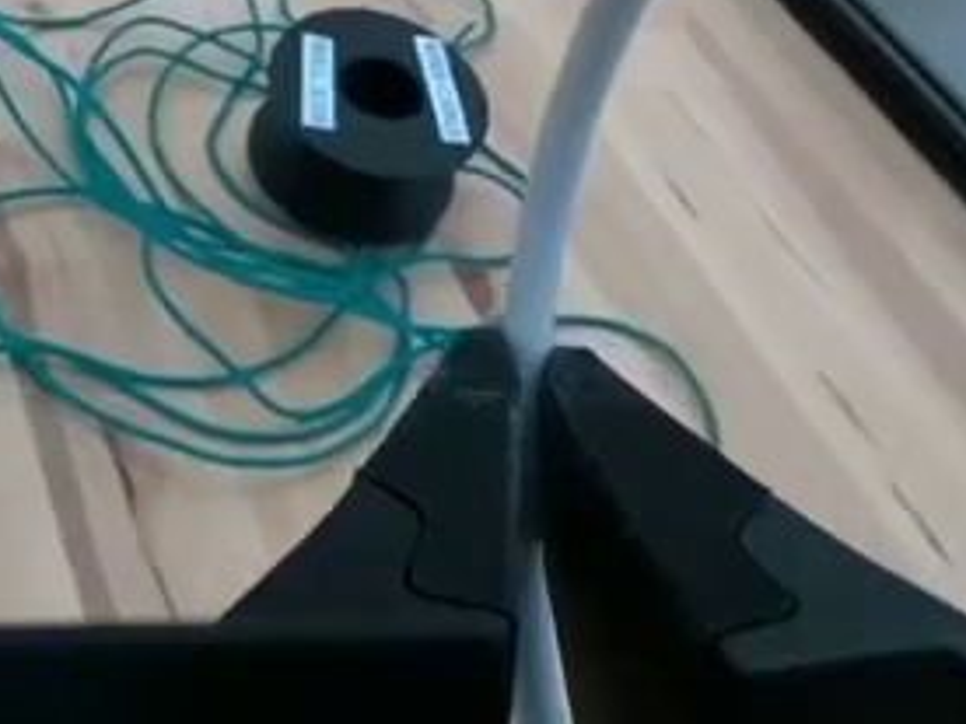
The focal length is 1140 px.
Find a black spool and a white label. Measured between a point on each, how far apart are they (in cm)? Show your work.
Black spool: at (365, 134), depth: about 32.4 cm
White label: at (435, 64), depth: about 35.1 cm
Gap across the image: about 3.1 cm
Depth gap = 35.1 - 32.4 = 2.7 cm
Straight-line distance = sqrt(gap across the image^2 + depth gap^2) = sqrt(3.1^2 + 2.7^2) = 4.1 cm
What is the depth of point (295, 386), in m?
0.308
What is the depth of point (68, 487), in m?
0.272
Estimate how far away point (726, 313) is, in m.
0.371
